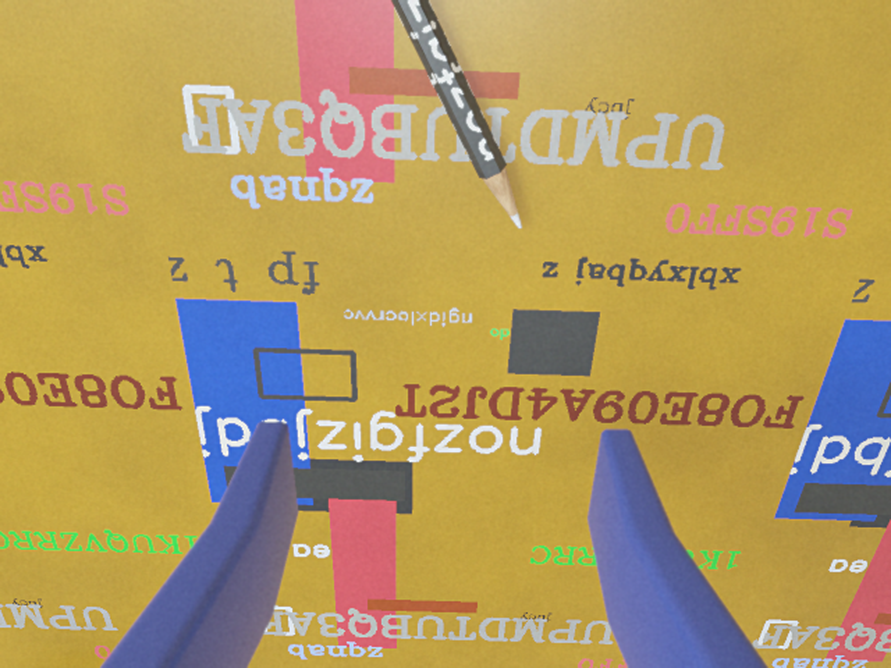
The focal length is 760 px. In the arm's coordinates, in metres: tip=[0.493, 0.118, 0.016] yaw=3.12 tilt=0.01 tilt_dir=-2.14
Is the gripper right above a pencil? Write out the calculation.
Pencil: pixel (457, 98)
Where the gripper would land: (447, 234)
Gap right in the image ≈ 0.001 m
Gap up in the image ≈ 0.041 m
Image right, in the arm's axes = (cos(yaw), sin(yaw)) = (cos(3.12), sin(3.12)) = (-1.000, 0.022)
Image up, in the arm's axes = (-sin(yaw), cos(yaw)) = (-0.022, -1.000)
Move = gap right × image right + gap up × image up = 0.001 × (-1.000, 0.022) + 0.041 × (-0.022, -1.000) = (-0.002, -0.041) m
Goal = tip + move = (0.493, 0.118) + (-0.002, -0.041) = (0.491, 0.077) m
Distance to move = √((-0.002)² + (-0.041)²) = 0.041 m
Lined up (within 0.02 m)? 0.041 ≥ 0.02, so no
